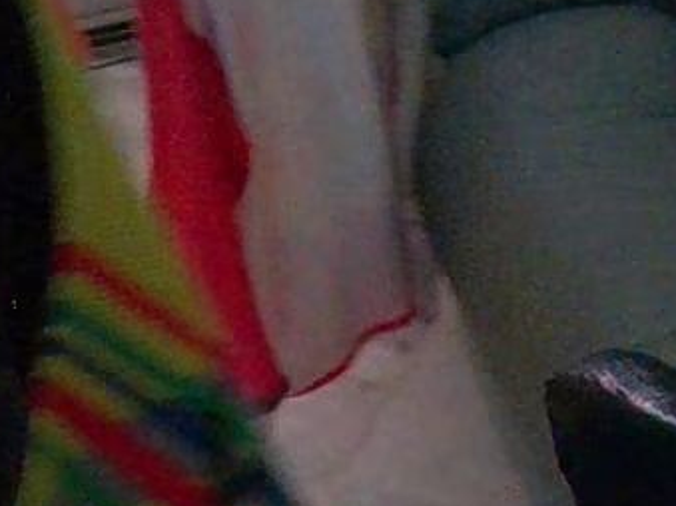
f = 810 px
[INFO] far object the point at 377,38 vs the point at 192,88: The point at 377,38
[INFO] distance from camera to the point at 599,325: 55 cm
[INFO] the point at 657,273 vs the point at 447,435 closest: The point at 657,273
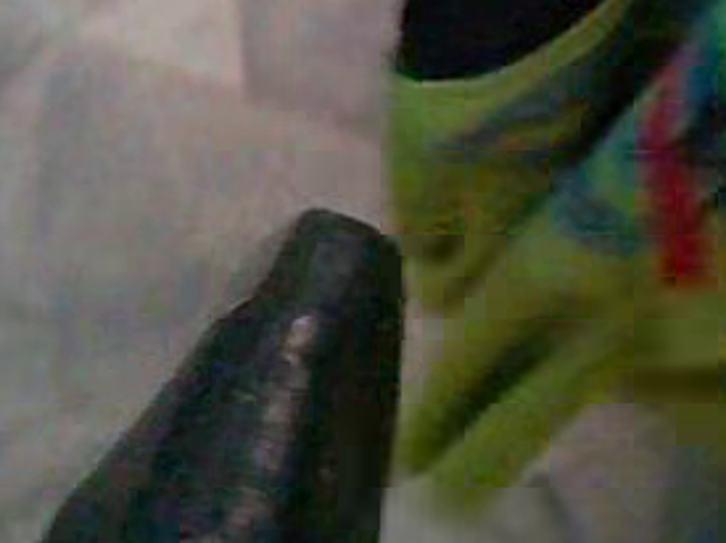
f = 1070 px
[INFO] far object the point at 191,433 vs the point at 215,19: The point at 215,19
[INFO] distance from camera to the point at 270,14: 98 cm
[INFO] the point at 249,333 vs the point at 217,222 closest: The point at 249,333
